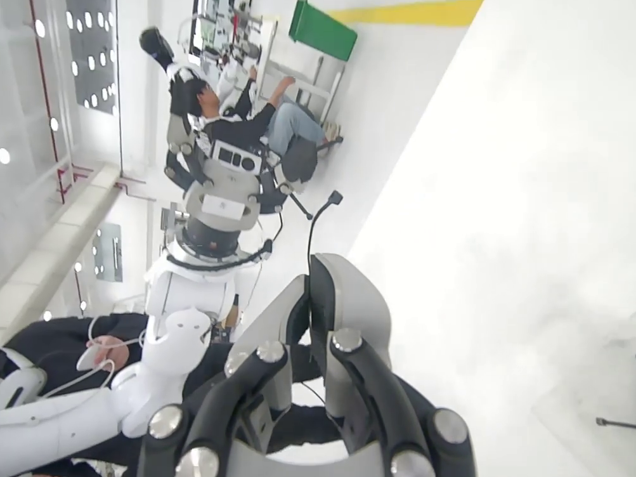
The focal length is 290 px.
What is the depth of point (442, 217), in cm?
33.3
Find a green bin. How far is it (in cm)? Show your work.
Pixel: (312, 27)
Edge pixels: (293, 17), (354, 43)
Apparent size = sqrt((354 - 293)^2 + (43 - 17)^2) = 66 px
Real size: about 49.6 cm
Distance from the camera = focal length * real size / apparent size = 290 * 49.6 / 66 = 217.9 cm
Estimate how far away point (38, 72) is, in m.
4.672
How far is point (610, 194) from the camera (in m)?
0.201
